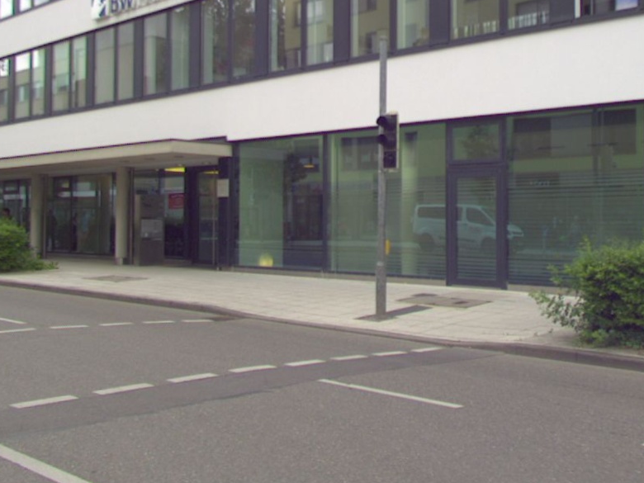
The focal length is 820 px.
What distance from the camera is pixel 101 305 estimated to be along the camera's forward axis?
14.7 meters

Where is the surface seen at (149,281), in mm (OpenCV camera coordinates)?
(-3763, 838, 18314)

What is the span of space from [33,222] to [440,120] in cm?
1738

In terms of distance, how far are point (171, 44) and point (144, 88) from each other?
426cm

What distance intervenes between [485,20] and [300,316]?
30.3 feet

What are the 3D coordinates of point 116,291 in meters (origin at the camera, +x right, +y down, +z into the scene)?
(-3.94, 0.93, 16.10)

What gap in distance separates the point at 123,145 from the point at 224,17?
554cm

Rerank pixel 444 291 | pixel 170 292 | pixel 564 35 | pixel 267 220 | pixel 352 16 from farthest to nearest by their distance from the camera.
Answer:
pixel 267 220
pixel 352 16
pixel 170 292
pixel 444 291
pixel 564 35

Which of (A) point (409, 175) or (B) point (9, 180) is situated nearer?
(B) point (9, 180)

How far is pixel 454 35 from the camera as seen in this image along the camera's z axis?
15.9 meters

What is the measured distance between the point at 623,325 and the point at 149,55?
17638mm

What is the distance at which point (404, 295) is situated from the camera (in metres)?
14.6

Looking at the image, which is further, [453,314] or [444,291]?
[444,291]

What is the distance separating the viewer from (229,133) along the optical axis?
20.4 metres

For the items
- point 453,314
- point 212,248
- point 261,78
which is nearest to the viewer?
point 453,314

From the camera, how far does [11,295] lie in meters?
16.0

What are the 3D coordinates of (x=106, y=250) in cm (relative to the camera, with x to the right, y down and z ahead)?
(-777, 28, 3039)

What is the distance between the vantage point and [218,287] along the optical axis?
54.4 feet

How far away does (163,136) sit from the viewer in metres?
22.5

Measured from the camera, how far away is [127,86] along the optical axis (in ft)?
86.2

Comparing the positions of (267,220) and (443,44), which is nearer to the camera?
(443,44)

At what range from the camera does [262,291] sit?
51.9 ft

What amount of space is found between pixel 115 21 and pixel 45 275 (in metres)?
7.86
